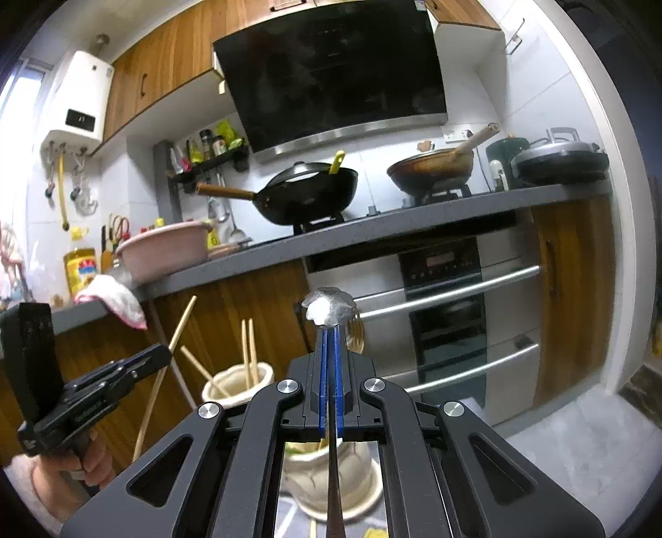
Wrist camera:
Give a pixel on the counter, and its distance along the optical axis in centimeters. x=413, y=219, 49.0 cm
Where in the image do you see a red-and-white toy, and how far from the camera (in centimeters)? I'd need a view that shows the red-and-white toy, and this one doesn't.
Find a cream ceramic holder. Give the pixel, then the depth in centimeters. x=238, y=379, 26.9 cm
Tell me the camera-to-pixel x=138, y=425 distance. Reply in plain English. About 41.0 cm from the camera.
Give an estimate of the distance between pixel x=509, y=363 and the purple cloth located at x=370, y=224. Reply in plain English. This image doesn't seem to have a purple cloth in it.
